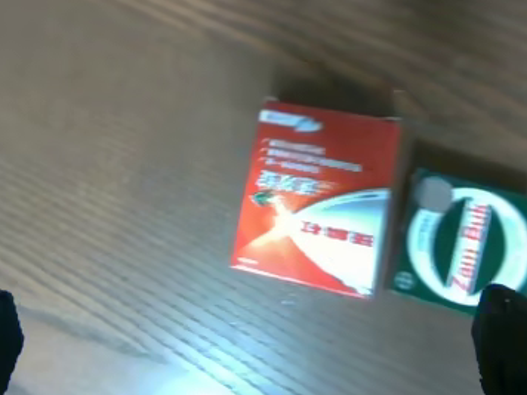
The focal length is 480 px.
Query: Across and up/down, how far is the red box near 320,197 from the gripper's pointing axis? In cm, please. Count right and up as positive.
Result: 4.3, -5.7
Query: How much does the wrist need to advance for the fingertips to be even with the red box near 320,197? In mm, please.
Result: 133
